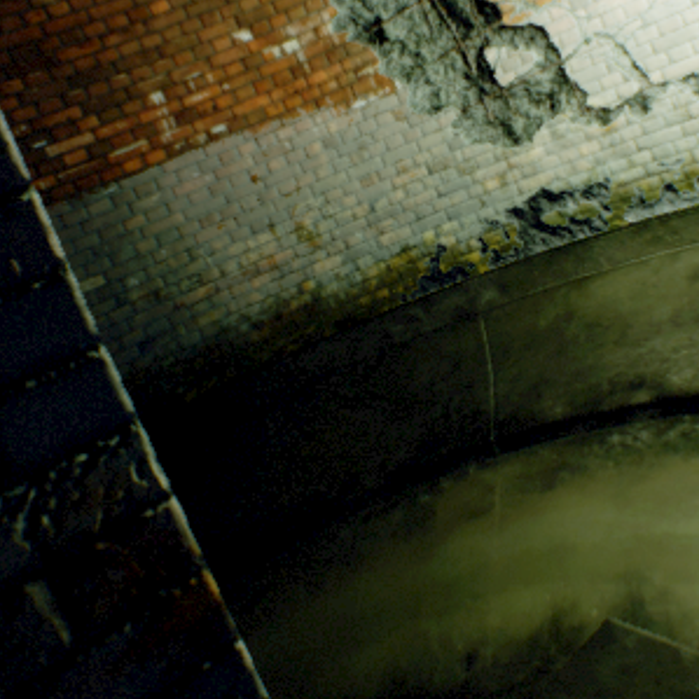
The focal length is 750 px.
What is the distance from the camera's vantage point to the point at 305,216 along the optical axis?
5.53 metres

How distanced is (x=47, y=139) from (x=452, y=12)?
289 centimetres

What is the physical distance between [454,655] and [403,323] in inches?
118

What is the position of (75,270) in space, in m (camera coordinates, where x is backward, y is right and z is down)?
(-5.29, -1.84, -0.59)

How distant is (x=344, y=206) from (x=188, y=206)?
44.4 inches

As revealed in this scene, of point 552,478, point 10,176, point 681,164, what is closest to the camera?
point 10,176

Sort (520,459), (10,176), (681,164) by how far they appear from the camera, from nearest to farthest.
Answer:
(10,176)
(520,459)
(681,164)

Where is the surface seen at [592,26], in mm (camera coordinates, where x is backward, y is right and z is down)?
(-4501, 1592, -2114)

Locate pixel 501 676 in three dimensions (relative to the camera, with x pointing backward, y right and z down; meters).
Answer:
(-2.53, 0.50, 1.02)

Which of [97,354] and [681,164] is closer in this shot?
[97,354]

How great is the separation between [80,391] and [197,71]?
192 inches

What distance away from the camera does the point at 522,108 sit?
4.96 metres

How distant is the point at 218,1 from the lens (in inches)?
199

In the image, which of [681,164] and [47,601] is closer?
[47,601]

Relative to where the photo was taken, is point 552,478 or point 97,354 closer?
point 97,354

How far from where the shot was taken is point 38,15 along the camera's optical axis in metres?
4.84

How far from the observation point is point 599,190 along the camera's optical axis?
495cm

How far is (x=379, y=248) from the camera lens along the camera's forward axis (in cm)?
558

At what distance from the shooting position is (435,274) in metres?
5.59

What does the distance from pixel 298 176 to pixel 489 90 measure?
5.03 ft

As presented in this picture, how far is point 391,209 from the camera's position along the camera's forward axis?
216 inches

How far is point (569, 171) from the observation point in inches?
197

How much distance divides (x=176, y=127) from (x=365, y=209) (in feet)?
4.83
